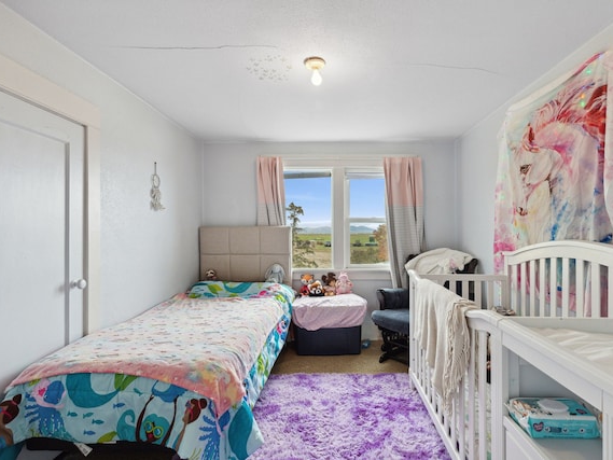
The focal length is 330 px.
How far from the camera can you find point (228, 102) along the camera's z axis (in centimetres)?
265

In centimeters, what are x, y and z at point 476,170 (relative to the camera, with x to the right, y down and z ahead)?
(167, -58, 321)

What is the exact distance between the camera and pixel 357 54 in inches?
74.1

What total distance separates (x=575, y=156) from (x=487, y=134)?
1.34m

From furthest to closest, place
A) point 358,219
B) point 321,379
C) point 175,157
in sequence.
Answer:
1. point 358,219
2. point 175,157
3. point 321,379

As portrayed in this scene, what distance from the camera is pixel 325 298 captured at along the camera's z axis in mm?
3486

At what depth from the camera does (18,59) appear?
1.63m

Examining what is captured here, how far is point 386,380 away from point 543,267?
148 cm

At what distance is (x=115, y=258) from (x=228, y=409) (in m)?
1.38

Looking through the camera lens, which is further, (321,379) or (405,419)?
(321,379)

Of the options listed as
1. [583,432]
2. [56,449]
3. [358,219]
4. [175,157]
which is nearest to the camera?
[583,432]

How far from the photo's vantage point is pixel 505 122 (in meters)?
2.42

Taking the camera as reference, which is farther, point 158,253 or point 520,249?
point 158,253

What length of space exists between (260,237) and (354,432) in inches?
86.1

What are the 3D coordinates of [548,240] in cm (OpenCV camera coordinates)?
(148, 7, 198)

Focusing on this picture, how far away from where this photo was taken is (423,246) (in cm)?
378

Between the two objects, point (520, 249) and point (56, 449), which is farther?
point (520, 249)

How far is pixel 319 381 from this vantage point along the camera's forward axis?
8.93 feet

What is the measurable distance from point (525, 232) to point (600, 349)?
1.46 meters

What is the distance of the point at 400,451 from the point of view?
6.06 feet

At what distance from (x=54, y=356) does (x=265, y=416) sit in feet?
4.22

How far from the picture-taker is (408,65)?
1999 millimetres

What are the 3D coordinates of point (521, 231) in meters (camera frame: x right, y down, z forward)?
(1.48, 0.01, 2.24)
